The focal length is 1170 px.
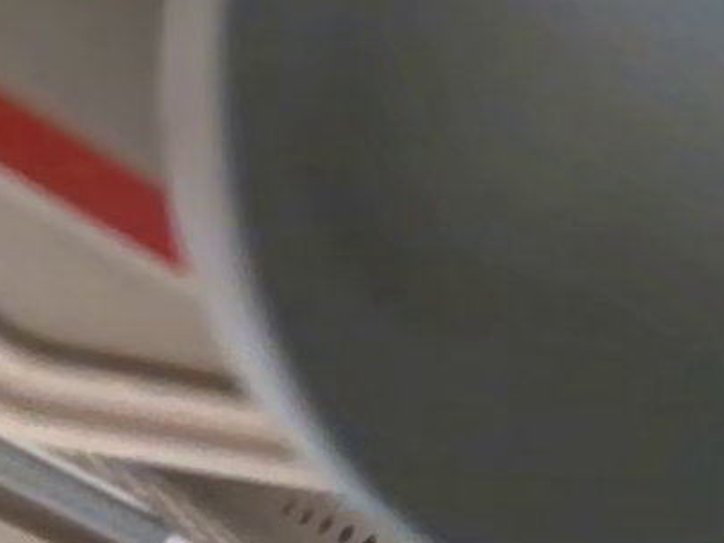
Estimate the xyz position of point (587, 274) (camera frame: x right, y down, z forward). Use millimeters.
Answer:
(30, 1, 162)

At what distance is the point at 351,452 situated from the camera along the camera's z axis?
11.3cm

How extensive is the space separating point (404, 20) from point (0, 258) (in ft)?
0.42

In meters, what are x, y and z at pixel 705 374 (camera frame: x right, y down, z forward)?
(0.045, 0.014, 0.156)

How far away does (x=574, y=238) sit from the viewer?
0.16 metres

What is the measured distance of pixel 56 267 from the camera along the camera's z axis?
0.822 feet

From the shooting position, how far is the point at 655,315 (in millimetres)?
160

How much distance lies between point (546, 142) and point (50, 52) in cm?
6.6

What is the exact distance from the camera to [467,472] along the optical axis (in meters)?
0.13

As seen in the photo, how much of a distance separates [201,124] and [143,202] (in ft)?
0.19

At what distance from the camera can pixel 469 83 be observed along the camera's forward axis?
15.7 centimetres

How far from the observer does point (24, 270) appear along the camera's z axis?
248 mm

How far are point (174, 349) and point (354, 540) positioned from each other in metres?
0.21

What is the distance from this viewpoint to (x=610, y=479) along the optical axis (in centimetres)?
14.2

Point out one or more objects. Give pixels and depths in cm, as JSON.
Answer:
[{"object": "dish", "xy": [621, 183], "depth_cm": 16.3}]
